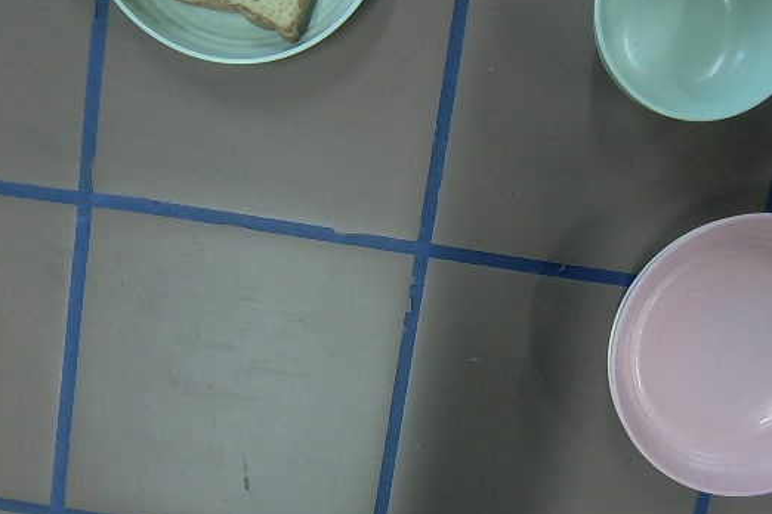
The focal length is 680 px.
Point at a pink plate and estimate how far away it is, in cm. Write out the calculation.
Pixel: (750, 346)
Opposite edges: (749, 214), (749, 494)
Size in pixels = 494 - 214 = 280 px
Real size ≈ 20.2 cm
Depth = focal length × real size / size in pixels = 680 × 20.2 / 280 = 49.1 cm
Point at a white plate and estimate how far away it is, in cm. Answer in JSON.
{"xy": [212, 36], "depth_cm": 46.4}
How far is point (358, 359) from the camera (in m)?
0.50
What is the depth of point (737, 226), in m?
0.47
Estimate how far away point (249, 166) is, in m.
0.48
